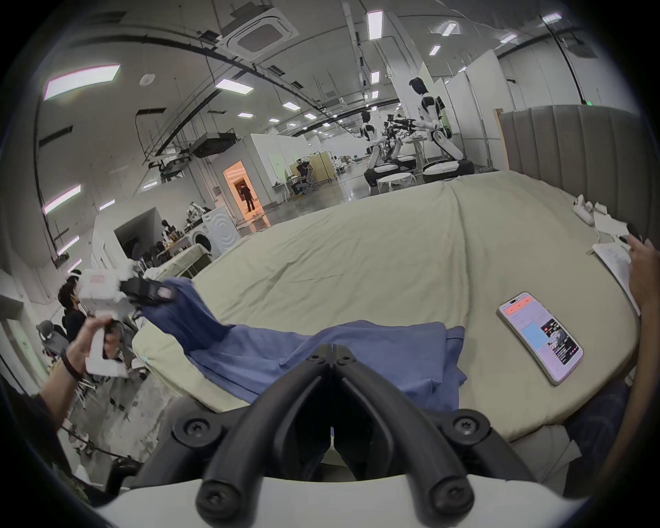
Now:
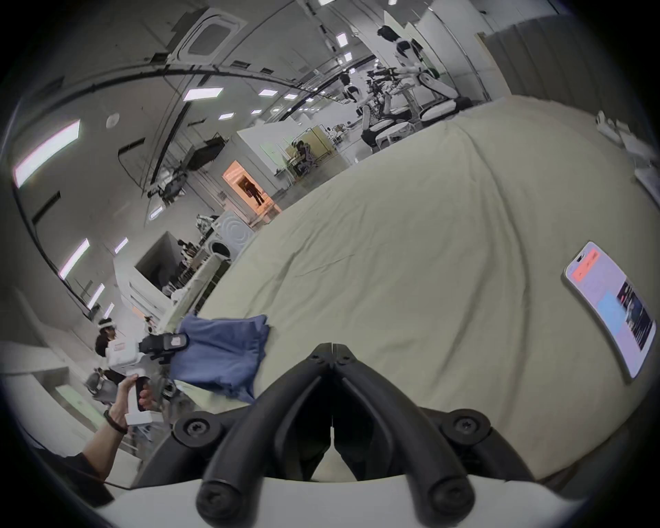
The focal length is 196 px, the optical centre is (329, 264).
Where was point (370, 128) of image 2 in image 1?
[375, 168]
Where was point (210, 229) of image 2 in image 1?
[200, 220]
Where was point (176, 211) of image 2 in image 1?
[169, 191]
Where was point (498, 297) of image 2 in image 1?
[448, 317]
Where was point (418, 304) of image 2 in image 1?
[390, 314]
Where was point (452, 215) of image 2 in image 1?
[426, 260]
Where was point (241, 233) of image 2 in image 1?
[227, 233]
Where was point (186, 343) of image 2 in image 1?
moved
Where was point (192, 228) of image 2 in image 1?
[181, 212]
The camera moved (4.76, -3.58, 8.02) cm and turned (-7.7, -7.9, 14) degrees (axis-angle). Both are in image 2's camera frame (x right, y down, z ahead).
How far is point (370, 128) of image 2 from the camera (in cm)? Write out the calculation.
Same point in image 1: (375, 168)
Lens distortion: too large to triangulate
Depth ≈ 309.0 cm
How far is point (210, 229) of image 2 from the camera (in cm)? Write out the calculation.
Same point in image 1: (200, 220)
Lens distortion: too large to triangulate
Depth ≈ 252.2 cm
